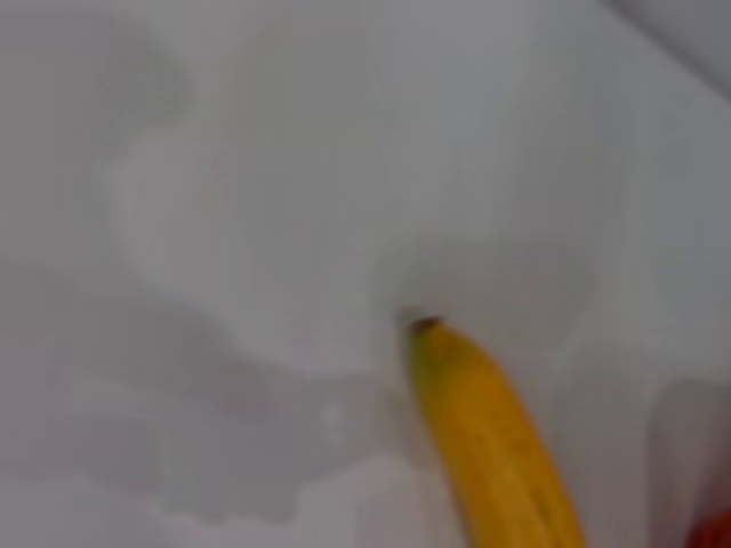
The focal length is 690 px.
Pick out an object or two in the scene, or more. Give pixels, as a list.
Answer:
- curved yellow banana (495, 438)

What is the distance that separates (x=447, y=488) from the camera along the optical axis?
266 millimetres

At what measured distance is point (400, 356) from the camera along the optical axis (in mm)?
264
